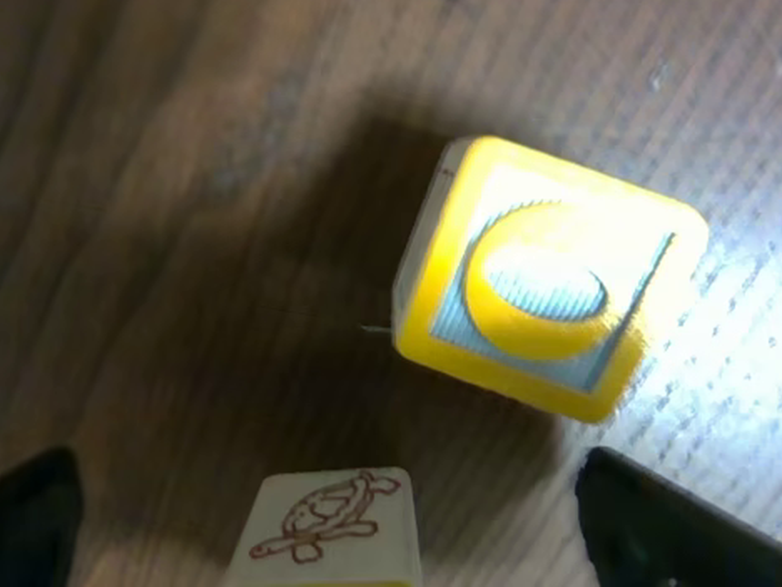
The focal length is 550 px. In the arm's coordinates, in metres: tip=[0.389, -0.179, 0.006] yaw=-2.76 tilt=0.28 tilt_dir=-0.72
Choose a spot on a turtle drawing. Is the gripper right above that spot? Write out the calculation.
Turtle drawing: at (323, 519)
Going straight down, the gripper lands at: (328, 443)
Error right in the picture ≈ 0.001 m
Error up in the picture ≈ -0.007 m
Picture right, in the arm's axes = (cos(yaw), sin(yaw)) = (cos(-2.76), sin(-2.76)) = (-0.928, -0.372)
Picture up, in the arm's axes = (-sin(yaw), cos(yaw)) = (0.372, -0.928)
Move = error right × picture right + error up × picture up = 0.001 × (-0.928, -0.372) + (-0.007) × (0.372, -0.928) = (-0.004, 0.006) m
New position = tip + move = (0.389, -0.179) + (-0.004, 0.006) = (0.385, -0.173) m
Length of the move = √((-0.004)² + 0.006²) = 0.007 m
Lined up (within 0.02 m)? 0.007 < 0.02, so yes
